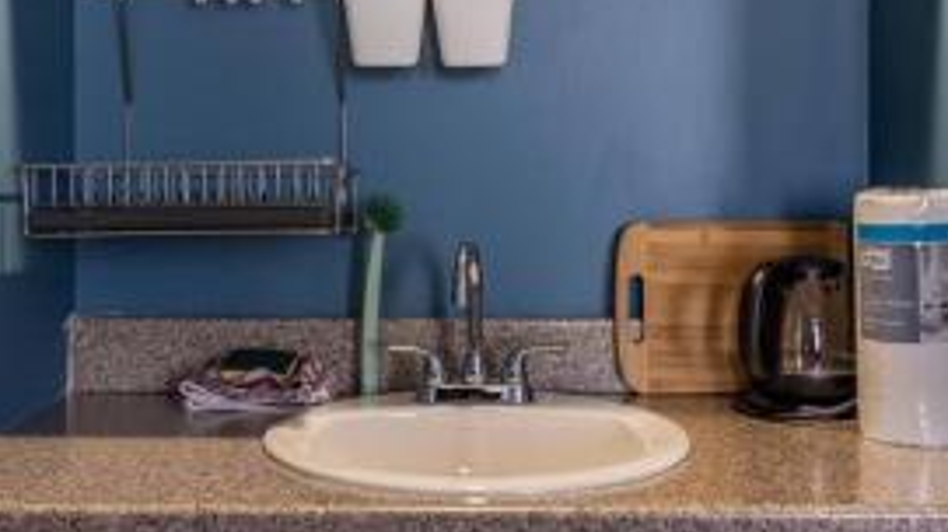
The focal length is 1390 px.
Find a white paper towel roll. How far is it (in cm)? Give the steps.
Pixel: (911, 316)
Edge pixels: (907, 190), (914, 442)
Size in the image = √((914 − 907)² + (442 − 190)²) = 252 px
True size ≈ 27.3 cm
Depth = focal length × true size / size in the image = 1390 × 27.3 / 252 = 150.6 cm
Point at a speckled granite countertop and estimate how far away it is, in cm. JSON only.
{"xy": [278, 502], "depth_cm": 132.6}
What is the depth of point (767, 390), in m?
1.699
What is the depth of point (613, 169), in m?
1.887
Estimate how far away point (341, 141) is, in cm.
188.5
